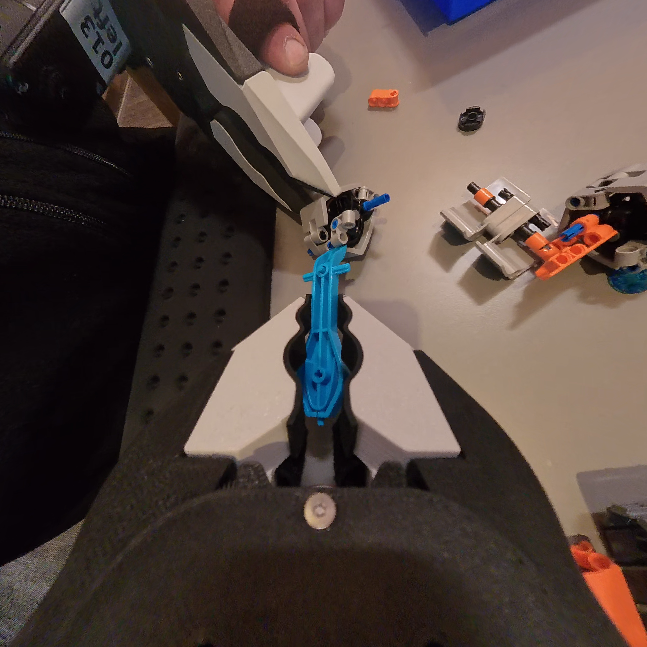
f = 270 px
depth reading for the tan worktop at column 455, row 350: 15 cm.
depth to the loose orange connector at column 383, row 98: 21 cm.
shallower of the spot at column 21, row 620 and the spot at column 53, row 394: The spot at column 53, row 394.
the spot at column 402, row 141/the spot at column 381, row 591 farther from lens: The spot at column 402, row 141.
